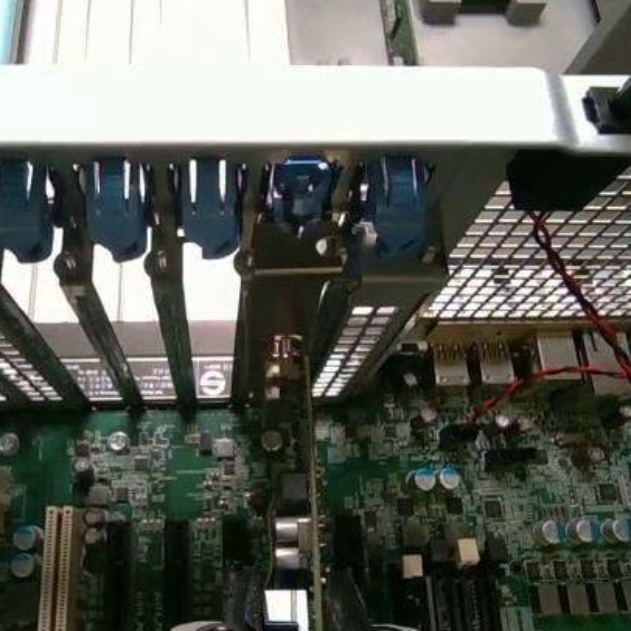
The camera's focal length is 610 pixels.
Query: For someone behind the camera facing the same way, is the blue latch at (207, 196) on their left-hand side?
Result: Yes.
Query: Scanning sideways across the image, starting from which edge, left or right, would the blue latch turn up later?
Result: Right.
